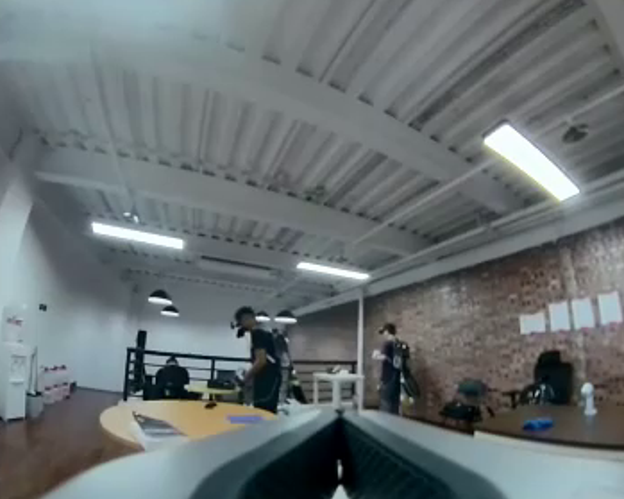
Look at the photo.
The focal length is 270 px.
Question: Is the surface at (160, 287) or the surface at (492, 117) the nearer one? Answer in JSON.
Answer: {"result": "surface at (492, 117)"}

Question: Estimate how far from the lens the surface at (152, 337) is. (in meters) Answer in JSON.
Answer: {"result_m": 4.24}

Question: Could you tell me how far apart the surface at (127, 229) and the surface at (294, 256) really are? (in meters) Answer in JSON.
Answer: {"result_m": 2.65}

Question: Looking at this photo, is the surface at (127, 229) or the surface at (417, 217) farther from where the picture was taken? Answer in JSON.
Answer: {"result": "surface at (417, 217)"}

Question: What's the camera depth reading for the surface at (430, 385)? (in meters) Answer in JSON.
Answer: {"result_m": 3.27}

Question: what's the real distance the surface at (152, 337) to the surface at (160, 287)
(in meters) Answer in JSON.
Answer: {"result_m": 0.89}

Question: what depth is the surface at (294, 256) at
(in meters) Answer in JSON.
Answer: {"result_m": 4.76}

